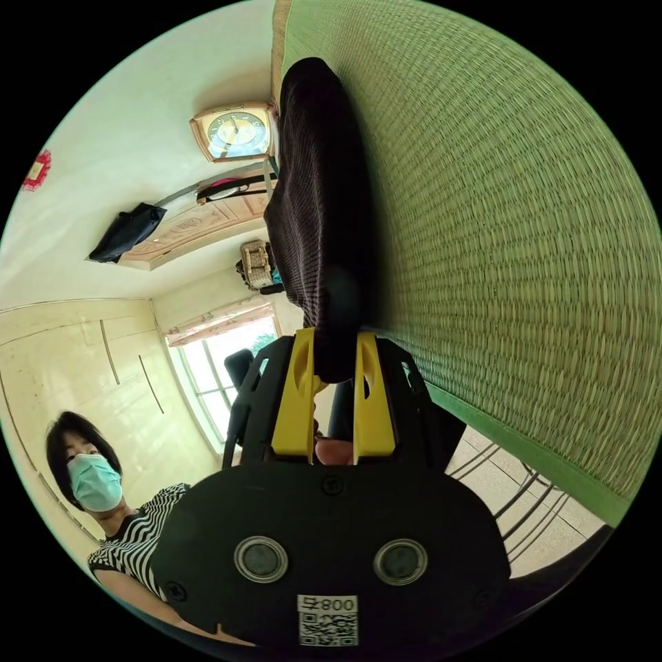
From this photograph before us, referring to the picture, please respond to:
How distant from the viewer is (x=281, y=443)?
2.40 inches

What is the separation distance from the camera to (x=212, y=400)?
3.32 m

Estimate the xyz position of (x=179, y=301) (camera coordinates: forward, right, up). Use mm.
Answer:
(2552, -2522, 590)

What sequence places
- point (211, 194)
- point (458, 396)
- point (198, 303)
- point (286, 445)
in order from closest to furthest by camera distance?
point (286, 445)
point (458, 396)
point (211, 194)
point (198, 303)

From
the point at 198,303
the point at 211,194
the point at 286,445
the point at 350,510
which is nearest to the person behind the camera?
the point at 350,510

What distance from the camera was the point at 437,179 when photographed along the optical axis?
6.3cm

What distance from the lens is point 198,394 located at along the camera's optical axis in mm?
3214

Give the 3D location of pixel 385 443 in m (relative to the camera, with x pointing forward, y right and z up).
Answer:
(0.062, 0.019, -0.038)

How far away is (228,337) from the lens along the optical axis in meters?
3.00

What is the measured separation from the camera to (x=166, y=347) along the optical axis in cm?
268.2

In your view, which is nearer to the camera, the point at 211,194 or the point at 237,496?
the point at 237,496

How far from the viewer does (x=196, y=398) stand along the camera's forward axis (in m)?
3.21

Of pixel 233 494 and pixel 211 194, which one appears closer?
pixel 233 494

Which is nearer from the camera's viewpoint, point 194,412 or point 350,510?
point 350,510

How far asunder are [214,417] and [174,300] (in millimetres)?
2475

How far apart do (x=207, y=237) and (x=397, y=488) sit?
7.659ft

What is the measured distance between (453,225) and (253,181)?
1271mm

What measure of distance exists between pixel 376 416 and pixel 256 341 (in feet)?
10.82

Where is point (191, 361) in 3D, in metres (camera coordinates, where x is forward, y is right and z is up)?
(3.035, -2.658, -0.451)

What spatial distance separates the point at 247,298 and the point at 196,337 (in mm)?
1118

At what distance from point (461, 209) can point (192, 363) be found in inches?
159.84

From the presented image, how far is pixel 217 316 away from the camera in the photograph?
2.66 m

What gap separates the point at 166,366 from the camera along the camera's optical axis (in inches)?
105.98
